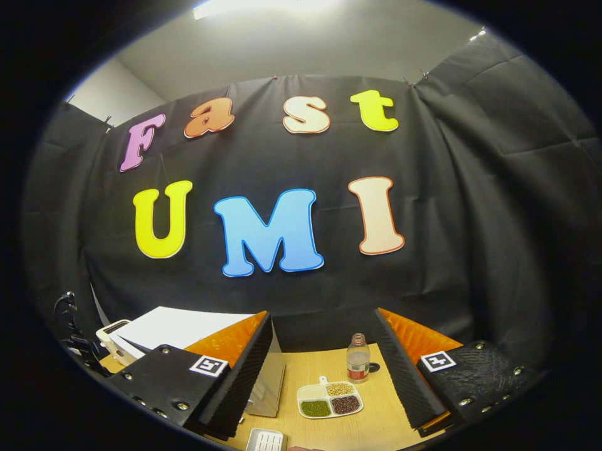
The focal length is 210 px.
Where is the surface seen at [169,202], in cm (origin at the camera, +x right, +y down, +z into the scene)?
(-48.4, -9.7, 61.6)

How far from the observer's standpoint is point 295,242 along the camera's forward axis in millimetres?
637

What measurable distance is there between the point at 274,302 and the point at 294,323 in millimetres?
107

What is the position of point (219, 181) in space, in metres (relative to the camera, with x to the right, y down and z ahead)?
(-0.280, -0.169, 0.634)

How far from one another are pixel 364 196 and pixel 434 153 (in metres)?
0.37

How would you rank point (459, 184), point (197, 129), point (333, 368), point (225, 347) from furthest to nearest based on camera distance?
point (197, 129) > point (459, 184) > point (333, 368) > point (225, 347)

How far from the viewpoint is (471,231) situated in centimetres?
52.8

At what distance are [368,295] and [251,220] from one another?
0.48 m

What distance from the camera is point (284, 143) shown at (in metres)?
0.65

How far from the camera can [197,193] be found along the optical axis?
62.7 cm

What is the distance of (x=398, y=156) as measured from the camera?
2.115 feet

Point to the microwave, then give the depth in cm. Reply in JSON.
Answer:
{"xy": [178, 326], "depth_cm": 39.1}

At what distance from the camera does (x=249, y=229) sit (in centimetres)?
63.6

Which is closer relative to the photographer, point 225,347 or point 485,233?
point 225,347

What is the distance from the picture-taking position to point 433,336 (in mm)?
82

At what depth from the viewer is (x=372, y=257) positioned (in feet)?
2.05

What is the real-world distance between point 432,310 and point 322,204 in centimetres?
61.3

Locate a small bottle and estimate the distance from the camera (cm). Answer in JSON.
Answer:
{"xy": [357, 366], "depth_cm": 36.3}
